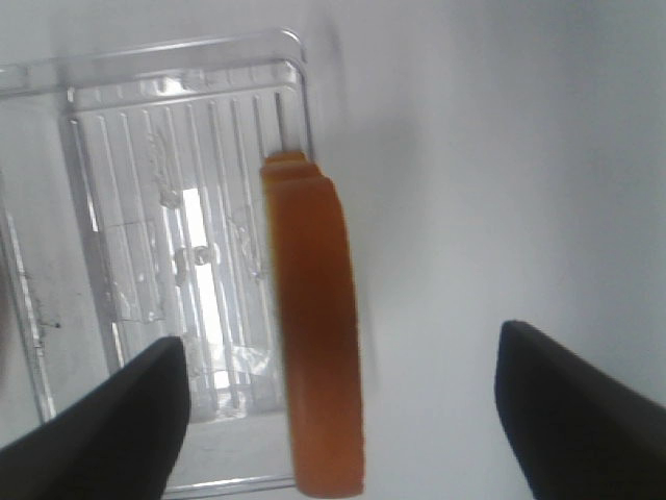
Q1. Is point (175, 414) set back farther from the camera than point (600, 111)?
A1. Nope.

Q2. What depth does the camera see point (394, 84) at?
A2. 10.1 inches.

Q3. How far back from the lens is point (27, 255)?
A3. 10.7 inches.

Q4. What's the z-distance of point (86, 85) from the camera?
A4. 10.1 inches.

